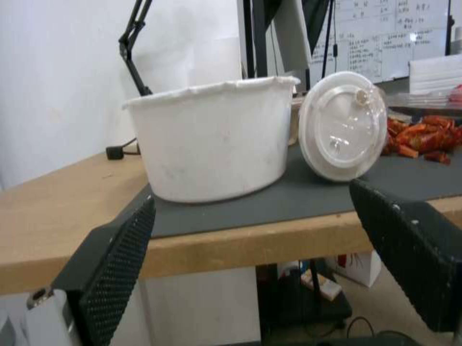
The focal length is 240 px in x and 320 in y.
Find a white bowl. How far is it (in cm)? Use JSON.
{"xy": [214, 140], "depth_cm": 22.8}
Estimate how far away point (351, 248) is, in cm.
19.0
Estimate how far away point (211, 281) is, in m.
0.937
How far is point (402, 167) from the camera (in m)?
0.275
